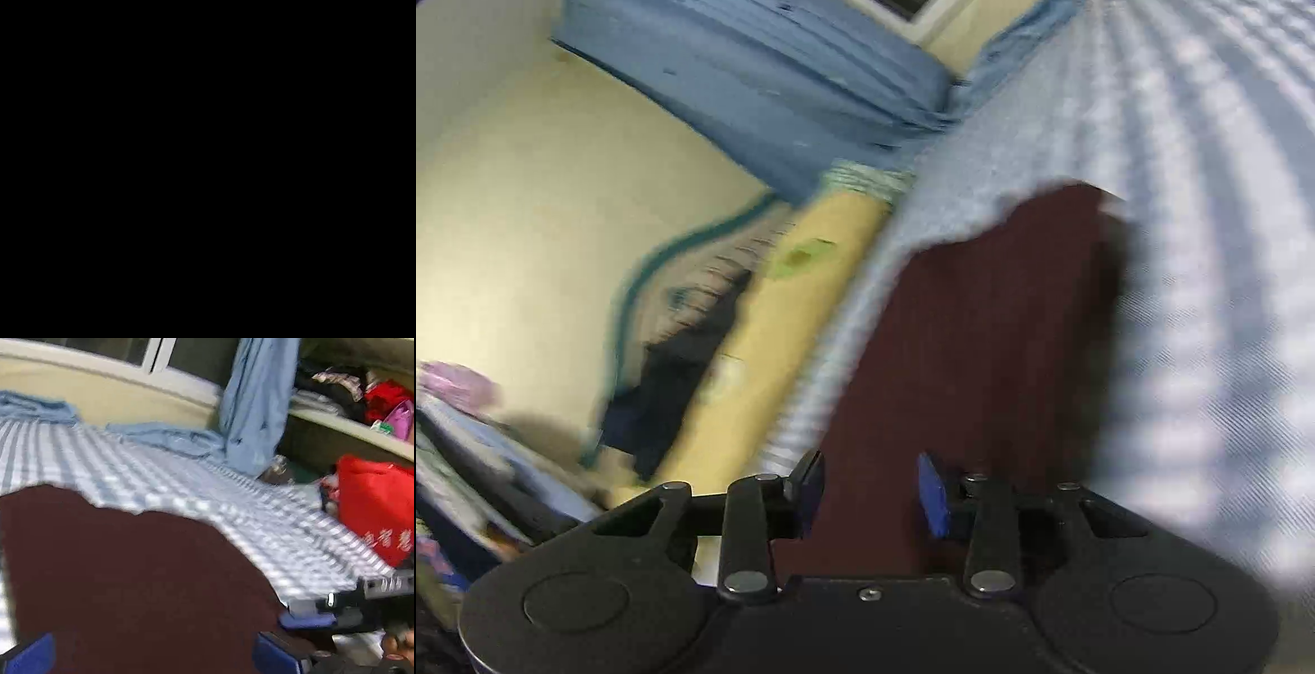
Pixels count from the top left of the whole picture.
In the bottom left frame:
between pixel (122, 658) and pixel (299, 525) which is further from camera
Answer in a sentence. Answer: Pixel (299, 525) is the farther one.
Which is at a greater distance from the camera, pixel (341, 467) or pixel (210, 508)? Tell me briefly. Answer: Pixel (341, 467), I'd say.
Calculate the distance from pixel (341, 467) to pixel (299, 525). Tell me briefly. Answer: Roughly 27 cm in a straight line.
